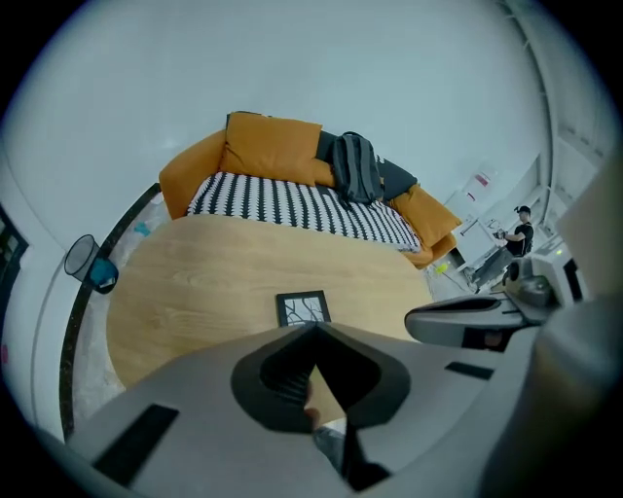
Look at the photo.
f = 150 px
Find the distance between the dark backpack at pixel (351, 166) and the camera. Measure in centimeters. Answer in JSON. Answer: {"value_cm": 78.5}
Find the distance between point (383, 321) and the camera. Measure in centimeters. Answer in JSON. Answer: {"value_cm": 35.2}
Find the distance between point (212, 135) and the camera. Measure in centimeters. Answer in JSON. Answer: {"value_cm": 55.5}
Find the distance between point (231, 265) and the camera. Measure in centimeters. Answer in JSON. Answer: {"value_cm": 31.4}
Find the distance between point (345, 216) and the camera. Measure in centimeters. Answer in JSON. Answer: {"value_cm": 73.0}
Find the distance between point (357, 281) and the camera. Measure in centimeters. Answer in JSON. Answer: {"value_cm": 40.5}
